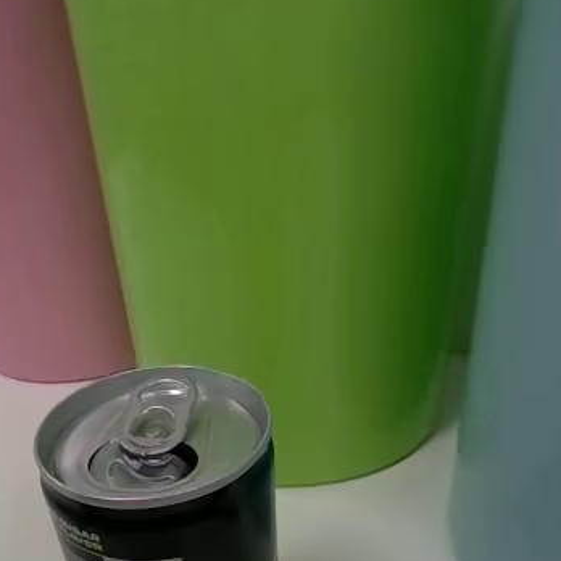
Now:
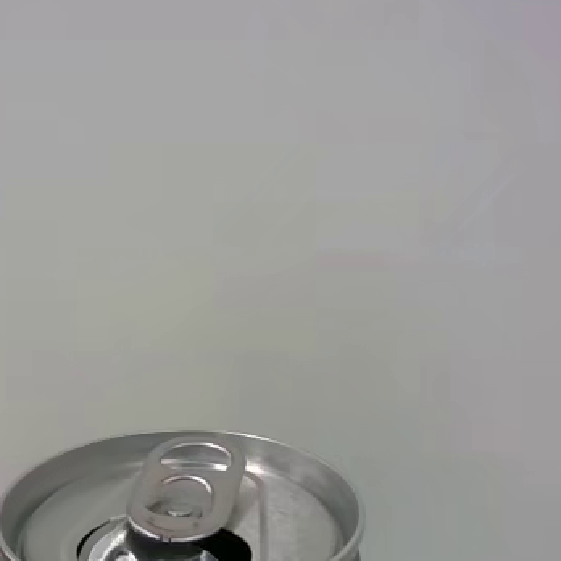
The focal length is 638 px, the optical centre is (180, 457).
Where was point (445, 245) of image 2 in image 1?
out of view
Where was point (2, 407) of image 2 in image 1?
out of view
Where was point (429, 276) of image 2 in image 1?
out of view
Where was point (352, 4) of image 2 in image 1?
out of view
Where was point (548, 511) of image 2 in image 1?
out of view
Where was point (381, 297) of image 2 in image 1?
out of view
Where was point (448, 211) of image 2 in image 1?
out of view
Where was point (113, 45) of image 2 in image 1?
out of view
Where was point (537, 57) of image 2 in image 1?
out of view
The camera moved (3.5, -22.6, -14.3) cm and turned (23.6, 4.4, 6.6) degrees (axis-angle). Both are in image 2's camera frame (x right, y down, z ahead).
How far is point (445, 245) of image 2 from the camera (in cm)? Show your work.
Same point in image 1: out of view, so can't triangulate
Depth: about 33.0 cm
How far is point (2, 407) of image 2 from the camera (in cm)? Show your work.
Same point in image 1: out of view, so can't triangulate
Depth: about 57.2 cm
